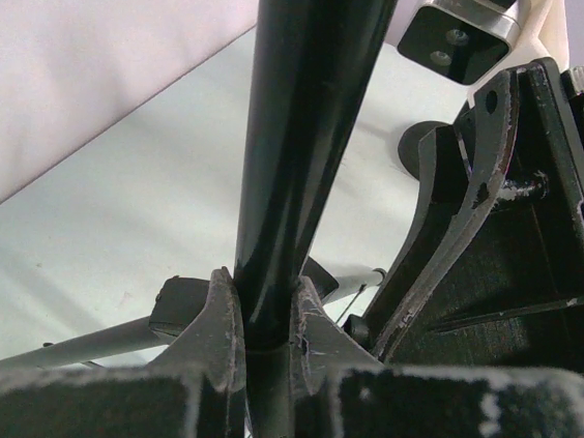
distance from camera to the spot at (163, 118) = 55.0 cm
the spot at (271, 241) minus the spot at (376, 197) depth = -44.6 cm
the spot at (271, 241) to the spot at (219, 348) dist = 2.3 cm
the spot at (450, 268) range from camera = 14.7 cm
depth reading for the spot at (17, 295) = 39.7 cm
